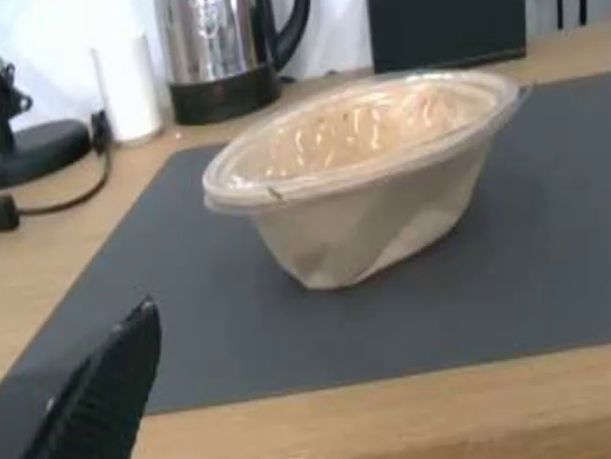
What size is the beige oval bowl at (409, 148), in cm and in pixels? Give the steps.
Physical span: about 17.0 cm
Edges: (258, 227), (517, 93)
Apparent span = sqrt((517 - 258)^2 + (227 - 93)^2) = 292 px
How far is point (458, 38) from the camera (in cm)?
75.6
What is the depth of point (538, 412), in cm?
24.5
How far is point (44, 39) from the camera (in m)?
0.875
